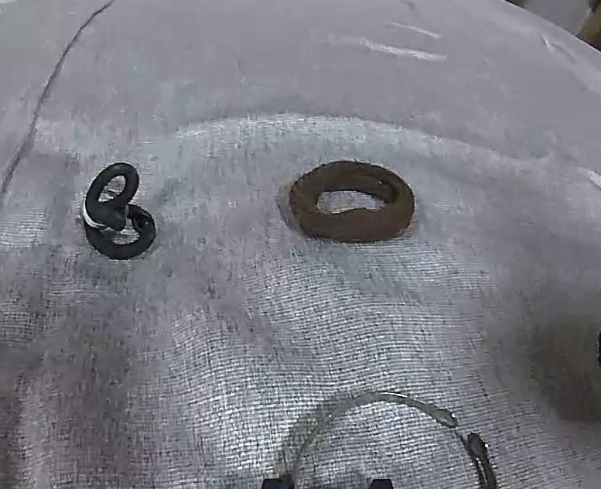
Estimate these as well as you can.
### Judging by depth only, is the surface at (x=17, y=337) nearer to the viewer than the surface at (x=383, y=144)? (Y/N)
Y

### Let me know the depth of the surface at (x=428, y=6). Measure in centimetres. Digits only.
42.5

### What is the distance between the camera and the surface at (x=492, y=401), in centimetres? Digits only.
14.0

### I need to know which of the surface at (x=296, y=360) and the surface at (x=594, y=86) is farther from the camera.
surface at (x=594, y=86)

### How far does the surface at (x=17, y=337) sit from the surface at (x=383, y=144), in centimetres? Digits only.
17.3

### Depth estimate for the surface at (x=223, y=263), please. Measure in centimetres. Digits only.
16.3

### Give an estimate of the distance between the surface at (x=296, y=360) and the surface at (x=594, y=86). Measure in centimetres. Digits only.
44.1

